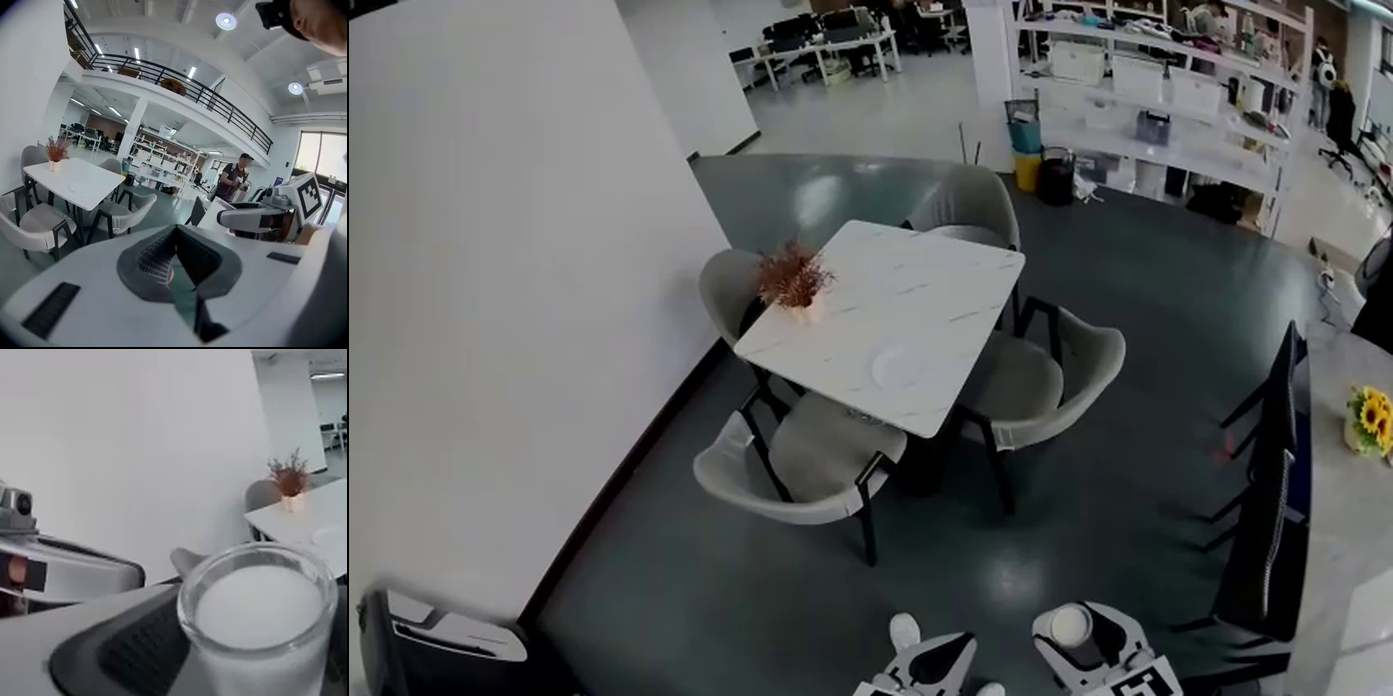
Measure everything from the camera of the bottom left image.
Ranking the point at column 64, row 484 and the point at column 245, row 562 by distance from the camera, which comes out farther? point at column 64, row 484
Checking: how far is the frosted cup @ column 254, row 632 from my camera right now? [cm] 8.6
camera to the point at column 63, row 527 distance pls
[cm] 153.7
Distance of the point at column 38, row 426 from the lens? [cm] 139.8
does the point at column 74, row 478 sit closer to the lens than the point at column 285, row 562 does No.
Compute the depth of the point at column 214, row 588 in camera coordinates. [cm] 10.0
Give the 3D distance separating the point at column 38, row 426 and the frosted cup @ column 254, row 632. [cm] 165.4
